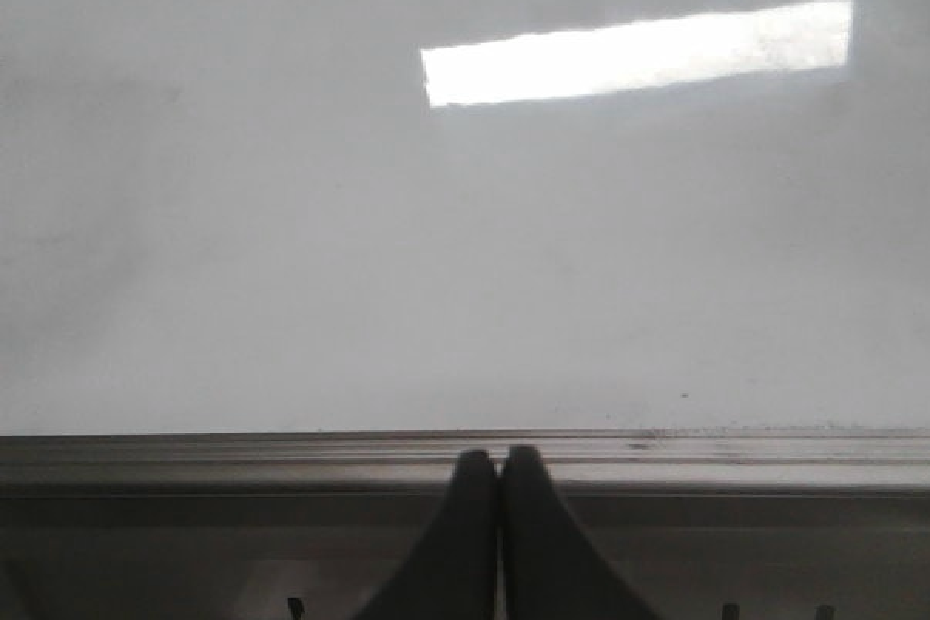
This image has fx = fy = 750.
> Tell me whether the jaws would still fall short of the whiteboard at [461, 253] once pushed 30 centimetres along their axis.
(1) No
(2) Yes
1
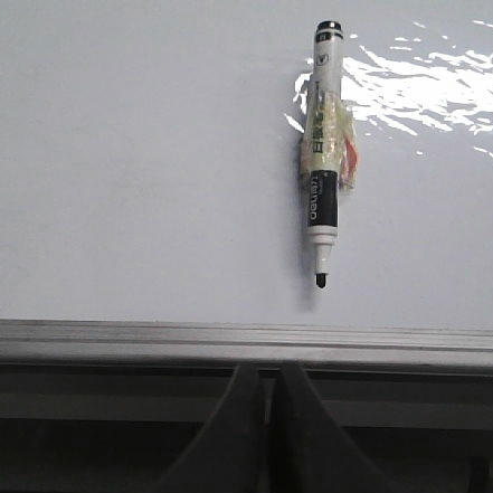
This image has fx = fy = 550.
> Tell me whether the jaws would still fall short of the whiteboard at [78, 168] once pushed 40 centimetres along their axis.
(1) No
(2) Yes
1
